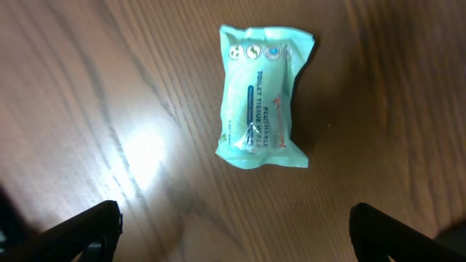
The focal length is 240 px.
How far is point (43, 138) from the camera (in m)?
0.24
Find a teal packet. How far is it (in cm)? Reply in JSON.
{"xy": [266, 52], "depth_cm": 18.6}
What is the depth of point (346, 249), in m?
0.26
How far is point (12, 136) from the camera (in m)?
0.24
